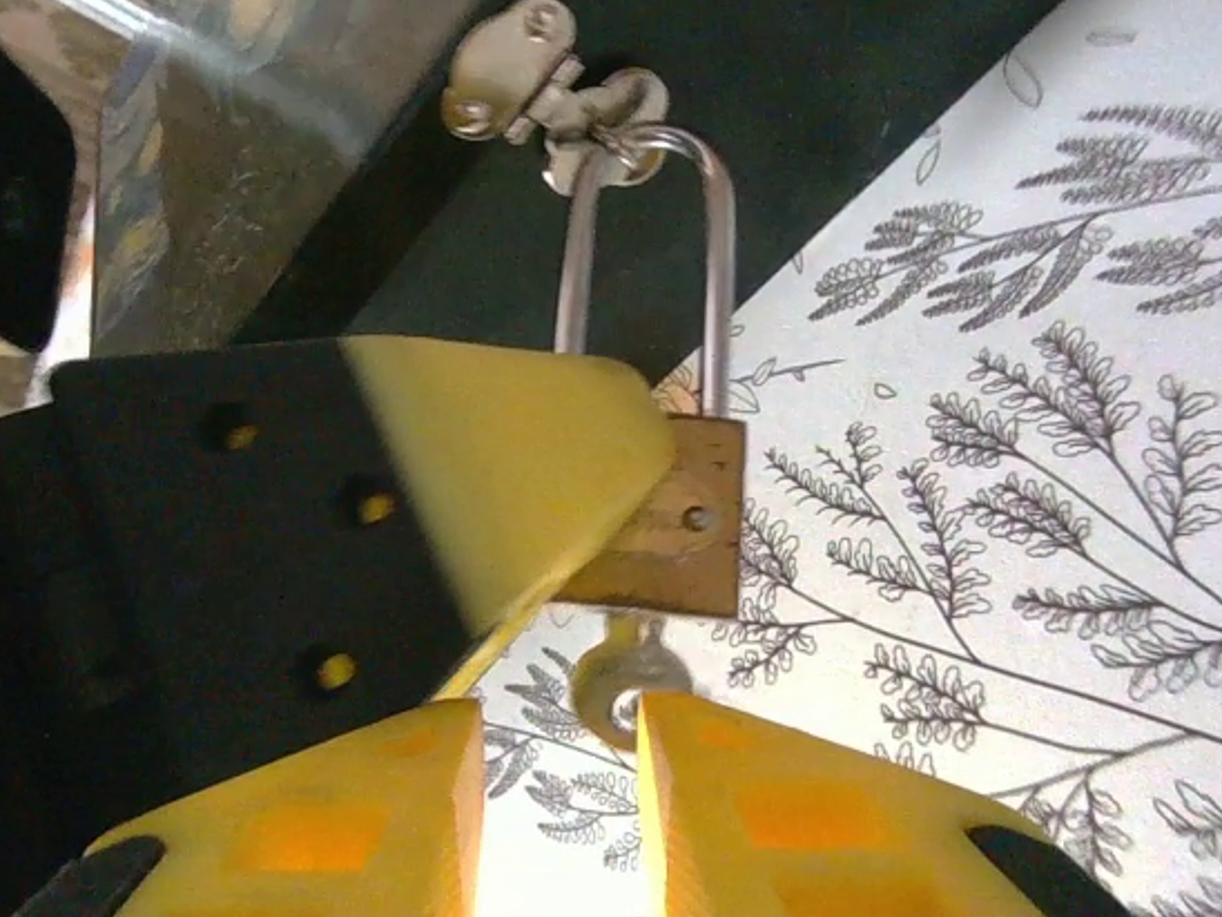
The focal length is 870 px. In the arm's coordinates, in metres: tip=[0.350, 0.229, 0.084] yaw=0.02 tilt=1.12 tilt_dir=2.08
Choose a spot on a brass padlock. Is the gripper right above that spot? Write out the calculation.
Brass padlock: pixel (672, 563)
Where the gripper would land: (559, 739)
Gap right in the picture ≈ 0.007 m
Gap up in the picture ≈ 0.021 m
Picture right, in the arm's axes = (cos(yaw), sin(yaw)) = (cos(0.02), sin(0.02)) = (1.000, 0.020)
Picture up, in the arm's axes = (-sin(yaw), cos(yaw)) = (-0.020, 1.000)
Move = gap right × picture right + gap up × picture up = 0.007 × (1.000, 0.020) + 0.021 × (-0.020, 1.000) = (0.007, 0.021) m
Target = tip + move = (0.350, 0.229) + (0.007, 0.021) = (0.357, 0.250) m
Length of the move = √(0.007² + 0.021²) = 0.022 m
Lined up (within 0.02 m)? 0.022 ≥ 0.02, so no
